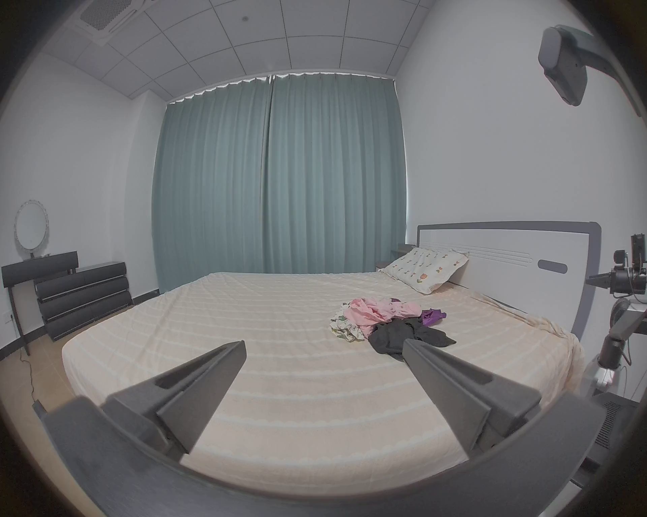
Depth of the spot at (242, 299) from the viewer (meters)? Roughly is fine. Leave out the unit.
0.93
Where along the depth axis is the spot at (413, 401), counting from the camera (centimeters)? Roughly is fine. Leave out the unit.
30
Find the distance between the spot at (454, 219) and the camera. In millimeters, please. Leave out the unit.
1098
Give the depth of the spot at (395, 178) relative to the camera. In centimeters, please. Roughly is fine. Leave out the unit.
183
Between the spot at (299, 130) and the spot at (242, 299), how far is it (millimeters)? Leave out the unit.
1883
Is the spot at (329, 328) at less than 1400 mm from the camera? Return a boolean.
true
